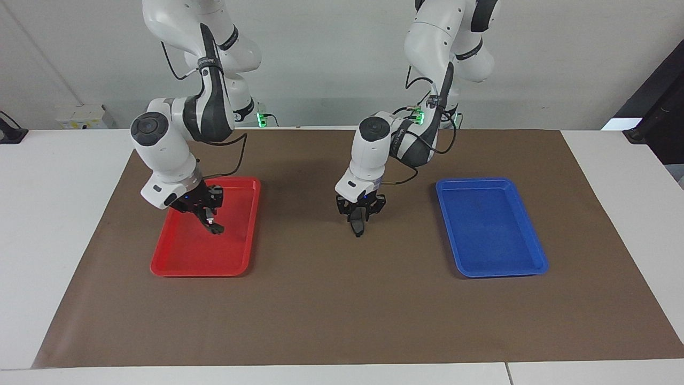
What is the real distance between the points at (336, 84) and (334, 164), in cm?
85.5
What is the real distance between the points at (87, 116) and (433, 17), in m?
1.974
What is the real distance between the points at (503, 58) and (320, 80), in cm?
98.2
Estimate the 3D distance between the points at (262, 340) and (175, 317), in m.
0.235
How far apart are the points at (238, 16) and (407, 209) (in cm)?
118.6
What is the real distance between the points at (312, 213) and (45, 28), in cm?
157.2
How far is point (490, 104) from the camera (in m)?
1.995
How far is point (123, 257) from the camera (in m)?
0.927
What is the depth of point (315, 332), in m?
0.823
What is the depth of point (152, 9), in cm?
67.5
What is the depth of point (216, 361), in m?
0.778
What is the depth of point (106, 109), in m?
1.875
